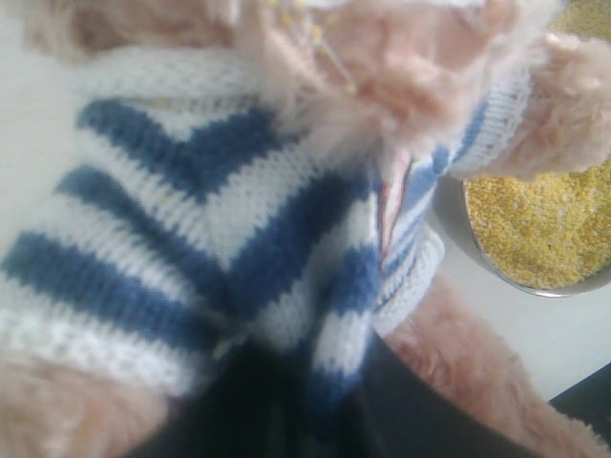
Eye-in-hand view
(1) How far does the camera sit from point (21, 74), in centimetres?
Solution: Approx. 21.0 cm.
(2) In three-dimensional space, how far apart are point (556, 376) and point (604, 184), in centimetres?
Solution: Approx. 16.7 cm.
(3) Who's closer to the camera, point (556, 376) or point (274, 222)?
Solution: Point (274, 222).
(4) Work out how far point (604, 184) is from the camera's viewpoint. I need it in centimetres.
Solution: Approx. 25.6 cm.
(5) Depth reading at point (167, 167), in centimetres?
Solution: Approx. 6.9 cm.
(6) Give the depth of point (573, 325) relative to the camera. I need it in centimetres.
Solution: Approx. 34.2 cm.
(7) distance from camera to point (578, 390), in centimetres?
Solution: Approx. 35.9 cm.
